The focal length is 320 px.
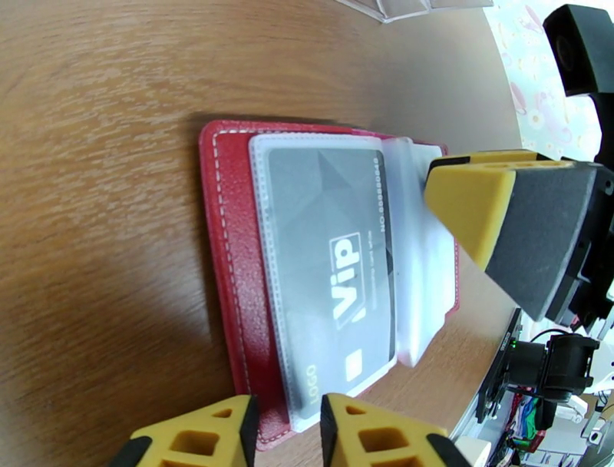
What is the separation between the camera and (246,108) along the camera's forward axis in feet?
0.289

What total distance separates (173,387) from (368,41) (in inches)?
6.21

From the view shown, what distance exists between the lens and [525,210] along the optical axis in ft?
0.266

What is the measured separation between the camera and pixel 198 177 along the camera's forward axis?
80 millimetres

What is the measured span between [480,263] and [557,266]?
0.100ft

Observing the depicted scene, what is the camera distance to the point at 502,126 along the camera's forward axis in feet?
1.034

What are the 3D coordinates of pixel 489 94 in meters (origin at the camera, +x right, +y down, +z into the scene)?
(0.223, -0.167, 0.282)

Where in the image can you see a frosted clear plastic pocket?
(417,262)

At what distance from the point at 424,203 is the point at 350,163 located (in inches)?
1.61

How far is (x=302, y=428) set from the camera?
9.5cm

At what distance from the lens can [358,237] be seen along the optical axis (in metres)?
0.107

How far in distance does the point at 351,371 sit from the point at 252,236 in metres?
0.062

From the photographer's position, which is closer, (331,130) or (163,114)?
(163,114)

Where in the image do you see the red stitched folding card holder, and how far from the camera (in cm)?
[229, 253], 8.1 cm

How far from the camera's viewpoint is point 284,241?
0.089 meters

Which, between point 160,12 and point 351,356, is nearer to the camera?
point 160,12

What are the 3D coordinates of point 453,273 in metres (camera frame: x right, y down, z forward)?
(0.080, 0.015, 0.146)

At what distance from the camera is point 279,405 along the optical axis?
9.1 cm

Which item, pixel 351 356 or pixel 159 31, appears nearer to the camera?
pixel 159 31
